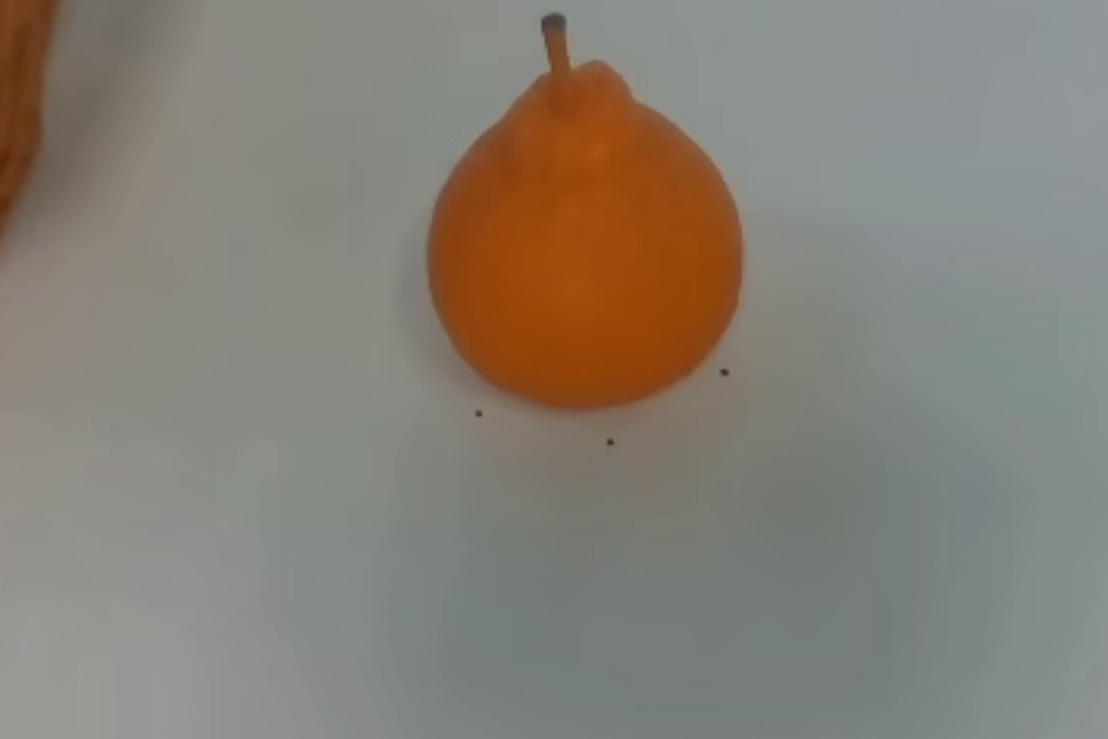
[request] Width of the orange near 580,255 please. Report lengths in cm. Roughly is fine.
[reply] 8 cm
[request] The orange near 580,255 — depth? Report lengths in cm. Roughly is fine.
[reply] 46 cm
